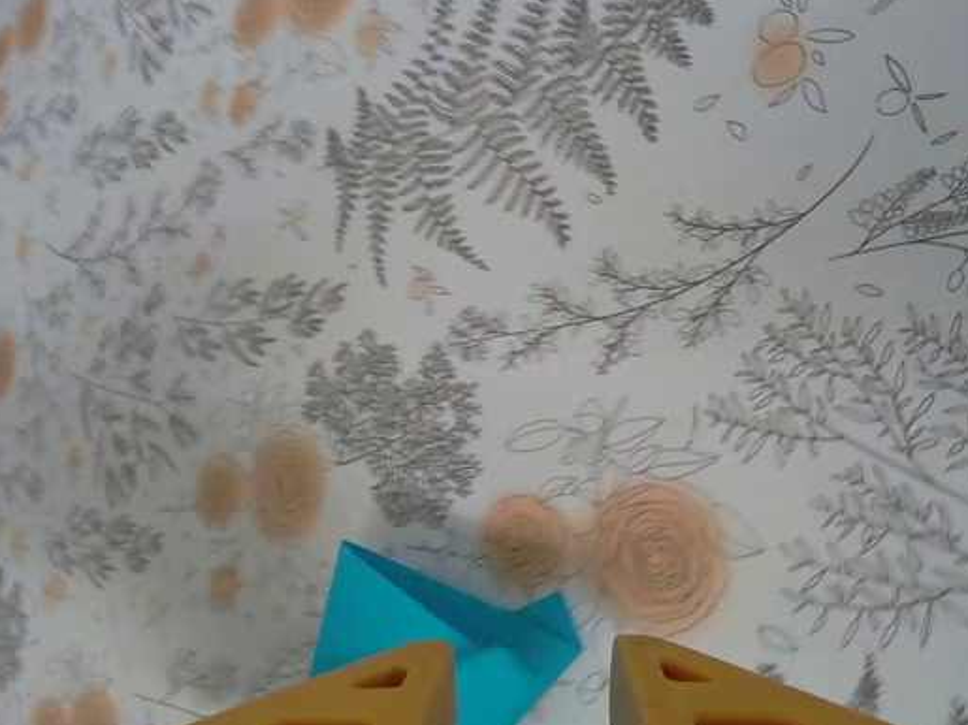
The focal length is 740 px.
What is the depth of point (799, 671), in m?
0.171
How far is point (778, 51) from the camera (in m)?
0.186
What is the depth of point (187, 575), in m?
0.305
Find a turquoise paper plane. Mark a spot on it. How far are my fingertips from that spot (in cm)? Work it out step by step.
Where the fingertips would meet: at (533, 675), depth ~ 9.4 cm
Turquoise paper plane: at (383, 605), depth ~ 20.7 cm
Forward = object depth - fingertip depth = 20.7 - 9.4 = 11.3 cm
Right of the fingertips ~ -4.1 cm
Down from the fingertips ~ 2.2 cm
Total distance = sqrt(forward**2 + right**2 + down**2) = sqrt(11.3**2 + (-4.1)**2 + 2.2**2) = 12.2 cm
